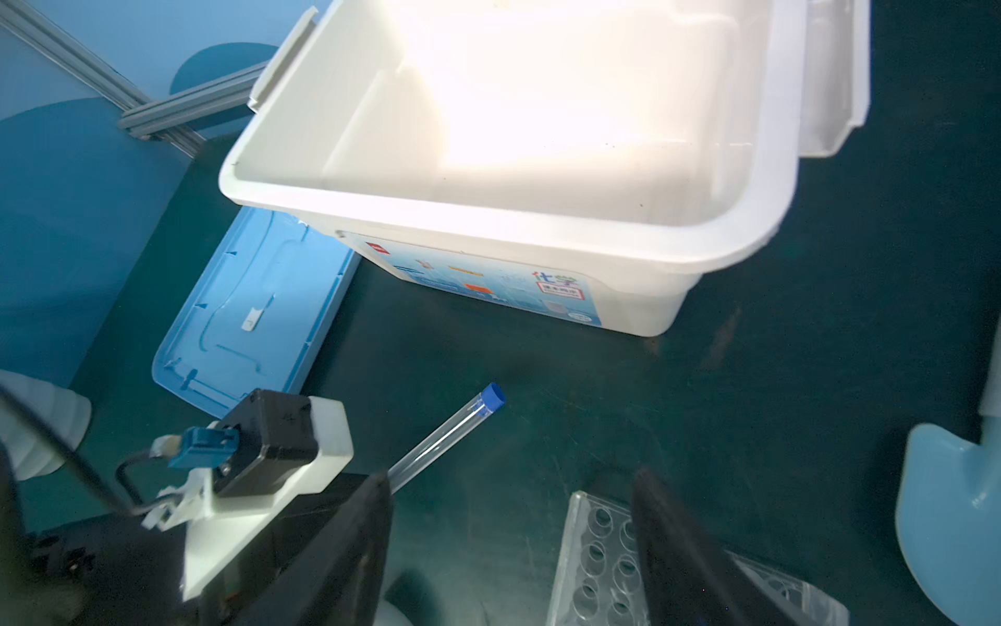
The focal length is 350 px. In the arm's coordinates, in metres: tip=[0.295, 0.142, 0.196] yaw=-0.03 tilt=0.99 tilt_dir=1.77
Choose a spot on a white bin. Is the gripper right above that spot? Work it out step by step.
White bin: at (550, 155)
Spot straight below the gripper: (587, 484)
Gap right in the image ≈ -0.002 m
Gap up in the image ≈ 0.290 m
Image right, in the arm's axes = (cos(yaw), sin(yaw)) = (cos(-0.03), sin(-0.03)) = (1.000, -0.030)
Image up, in the arm's axes = (-sin(yaw), cos(yaw)) = (0.030, 1.000)
Move = gap right × image right + gap up × image up = -0.002 × (1.000, -0.030) + 0.290 × (0.030, 1.000) = (0.007, 0.290) m
Goal = tip + move = (0.295, 0.142) + (0.007, 0.290) = (0.302, 0.432) m
Distance to move = √(0.007² + 0.290²) = 0.290 m
Lined up (within 0.02 m)? 0.290 ≥ 0.02, so no
